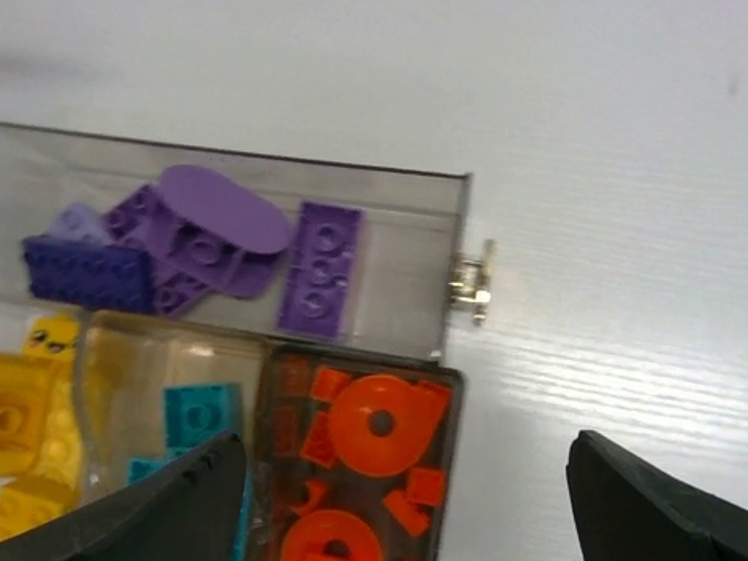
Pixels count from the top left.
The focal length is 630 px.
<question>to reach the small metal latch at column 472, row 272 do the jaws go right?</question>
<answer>yes</answer>
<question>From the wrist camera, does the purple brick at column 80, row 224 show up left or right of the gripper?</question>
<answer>It's left for the purple brick at column 80, row 224.</answer>
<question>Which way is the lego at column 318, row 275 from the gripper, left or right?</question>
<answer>Left, that's it.</answer>
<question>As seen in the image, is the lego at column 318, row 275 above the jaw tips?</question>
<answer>Yes.</answer>
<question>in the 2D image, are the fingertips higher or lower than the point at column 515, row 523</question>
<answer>In the 2D image, the fingertips appear higher than the point at column 515, row 523.</answer>
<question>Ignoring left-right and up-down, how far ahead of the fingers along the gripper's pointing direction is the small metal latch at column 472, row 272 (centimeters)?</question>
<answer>12.8 centimeters or so.</answer>
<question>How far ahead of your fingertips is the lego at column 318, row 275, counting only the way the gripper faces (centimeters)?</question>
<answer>That'd be 14.6 centimeters.</answer>
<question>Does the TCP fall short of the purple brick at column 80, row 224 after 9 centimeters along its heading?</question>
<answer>yes</answer>
